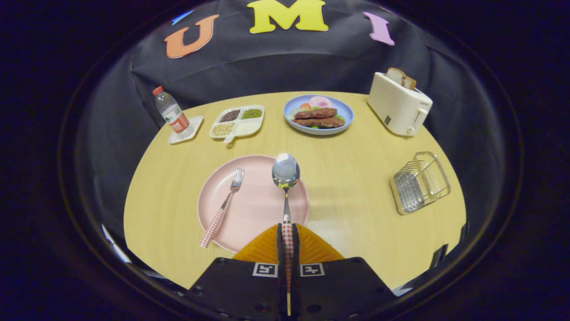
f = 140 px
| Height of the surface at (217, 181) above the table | 1.5 cm |
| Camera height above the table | 25.9 cm |
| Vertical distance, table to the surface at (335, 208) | 0.0 cm |
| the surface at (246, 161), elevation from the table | 1.8 cm |
